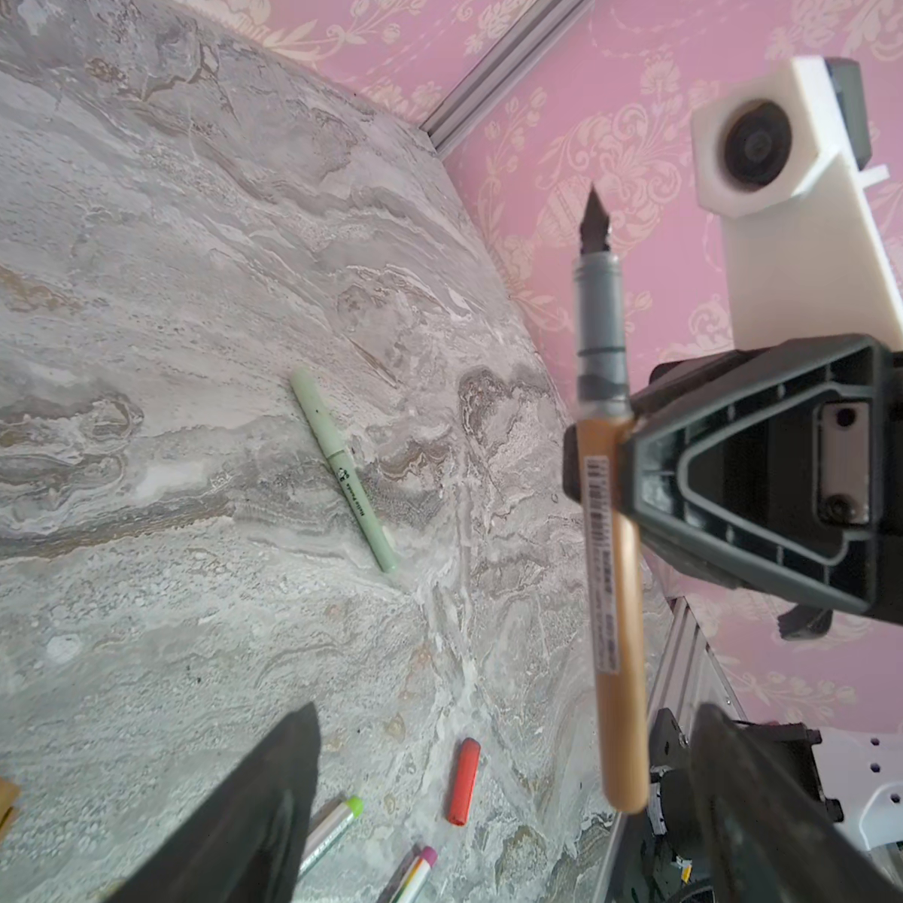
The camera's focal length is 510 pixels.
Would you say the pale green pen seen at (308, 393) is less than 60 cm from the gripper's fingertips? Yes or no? Yes.
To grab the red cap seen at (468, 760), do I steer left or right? Left.
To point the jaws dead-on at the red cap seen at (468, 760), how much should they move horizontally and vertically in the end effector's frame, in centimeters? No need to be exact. 2 cm to the left / 22 cm down.
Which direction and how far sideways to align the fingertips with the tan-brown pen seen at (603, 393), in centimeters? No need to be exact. 2 cm to the right.
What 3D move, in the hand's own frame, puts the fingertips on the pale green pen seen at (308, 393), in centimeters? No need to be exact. 13 cm to the left / 4 cm down / 25 cm forward.
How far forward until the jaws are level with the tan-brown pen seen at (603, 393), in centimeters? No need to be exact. ~3 cm.
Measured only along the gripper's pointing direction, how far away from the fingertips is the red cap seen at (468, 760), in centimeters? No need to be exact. ~14 cm.
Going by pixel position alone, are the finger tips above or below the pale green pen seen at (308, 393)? Below.
